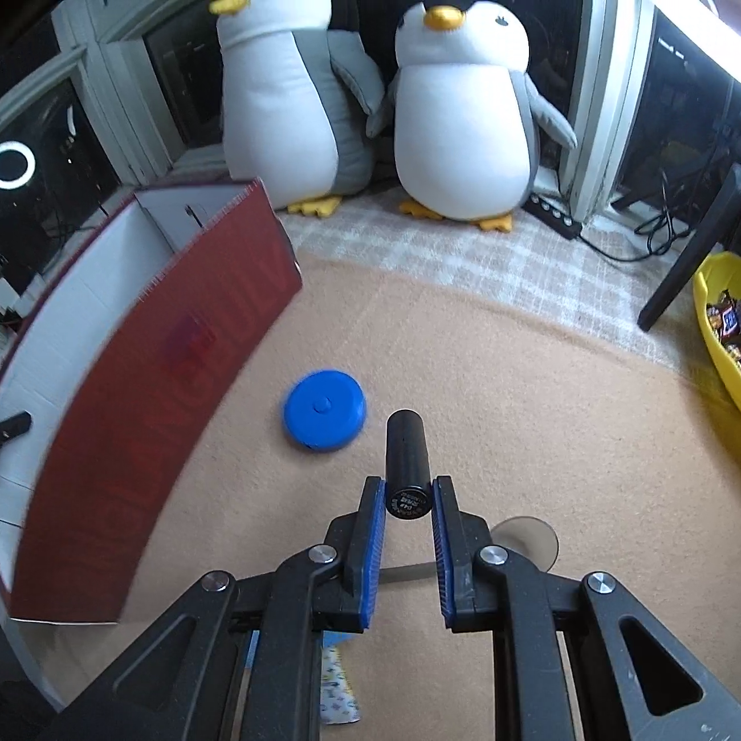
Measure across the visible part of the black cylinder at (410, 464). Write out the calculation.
Actual span ≈ 1.6 cm
Opposite edges: (386, 464), (428, 464)
Span in pixels = 428 - 386 = 42 px
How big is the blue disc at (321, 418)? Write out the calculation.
Actual span ≈ 4.9 cm
Opposite edges: (308, 447), (343, 373)
Span in pixels = √((343 - 308)² + (447 - 373)²) = 82 px
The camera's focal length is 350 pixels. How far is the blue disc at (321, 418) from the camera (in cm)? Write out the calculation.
Distance = focal length · actual span / span in pixels = 350 · 4.9 / 82 = 20.9 cm
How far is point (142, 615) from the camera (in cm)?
15.4
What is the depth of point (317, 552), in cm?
7.6
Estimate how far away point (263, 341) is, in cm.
24.2
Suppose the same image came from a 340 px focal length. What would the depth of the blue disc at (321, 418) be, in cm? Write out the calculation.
Distance = focal length · actual span / span in pixels = 340 · 4.9 / 82 = 20.3 cm
